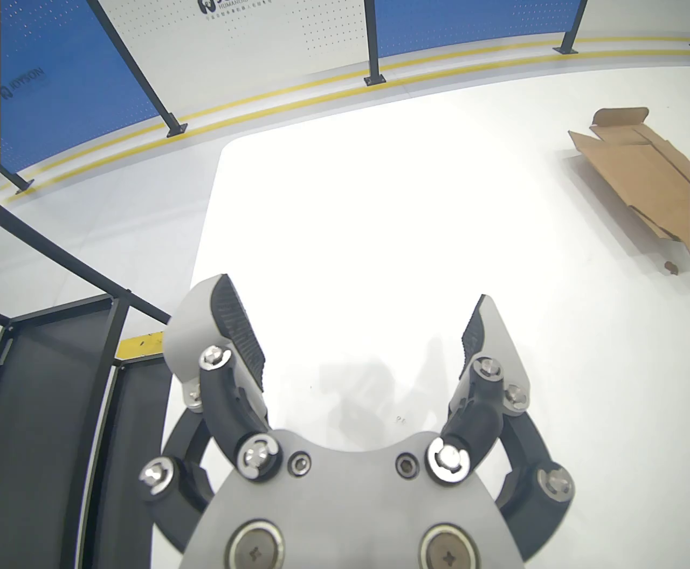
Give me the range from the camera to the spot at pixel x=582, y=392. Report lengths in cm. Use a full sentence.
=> The depth of the spot at pixel x=582, y=392 is 15.6 centimetres.
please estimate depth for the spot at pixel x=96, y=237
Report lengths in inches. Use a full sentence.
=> Relative to the camera, the spot at pixel x=96, y=237 sits at a depth of 53.1 inches.
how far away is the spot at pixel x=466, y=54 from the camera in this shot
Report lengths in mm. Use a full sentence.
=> In camera coordinates, the spot at pixel x=466, y=54 has a depth of 1797 millimetres.
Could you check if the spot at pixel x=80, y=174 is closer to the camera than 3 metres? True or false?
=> true
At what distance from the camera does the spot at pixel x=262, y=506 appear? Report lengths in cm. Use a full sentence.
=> The z-distance from the camera to the spot at pixel x=262, y=506 is 5.2 centimetres.
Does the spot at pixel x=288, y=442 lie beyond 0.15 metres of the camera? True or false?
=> false
